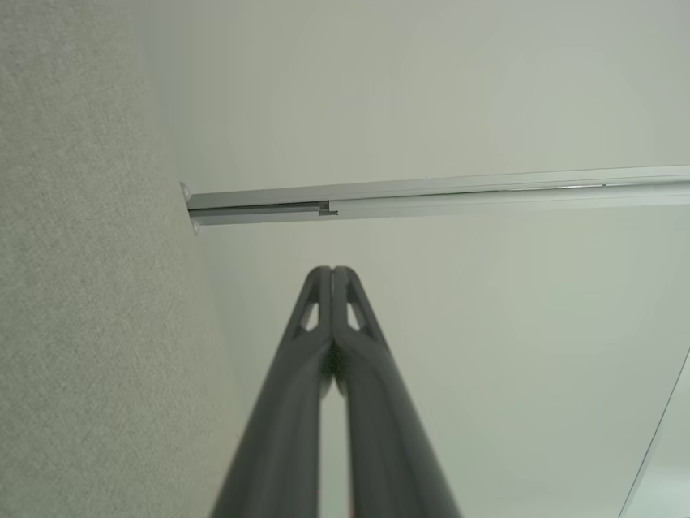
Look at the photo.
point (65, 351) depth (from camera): 205 millimeters
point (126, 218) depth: 269 millimeters
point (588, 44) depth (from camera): 589 millimeters
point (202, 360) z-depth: 383 millimeters
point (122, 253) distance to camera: 262 millimeters
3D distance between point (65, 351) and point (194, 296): 170 millimeters
